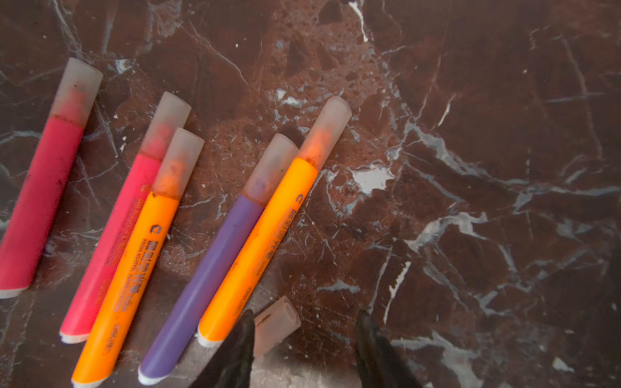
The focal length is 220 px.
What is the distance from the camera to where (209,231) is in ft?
0.41

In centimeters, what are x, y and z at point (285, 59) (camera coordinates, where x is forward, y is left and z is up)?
(13.3, 1.0, 7.7)

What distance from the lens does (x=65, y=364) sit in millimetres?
123

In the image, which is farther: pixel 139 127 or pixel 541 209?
pixel 139 127

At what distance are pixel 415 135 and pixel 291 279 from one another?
10.1cm

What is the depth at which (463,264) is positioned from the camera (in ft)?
0.36

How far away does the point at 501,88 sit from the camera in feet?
0.39

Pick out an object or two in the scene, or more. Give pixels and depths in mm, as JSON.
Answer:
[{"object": "loose pale pen cap", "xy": [276, 327], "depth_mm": 115}]

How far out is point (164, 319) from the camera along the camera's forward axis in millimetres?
122

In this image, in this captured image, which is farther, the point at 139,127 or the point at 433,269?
the point at 139,127

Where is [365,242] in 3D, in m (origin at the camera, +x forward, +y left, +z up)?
(0.116, -0.034, -0.023)

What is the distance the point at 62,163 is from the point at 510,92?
0.26 m

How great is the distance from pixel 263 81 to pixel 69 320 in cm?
15.8

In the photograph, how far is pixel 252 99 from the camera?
0.433 feet

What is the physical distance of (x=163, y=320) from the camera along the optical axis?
0.12 metres

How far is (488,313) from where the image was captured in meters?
0.11
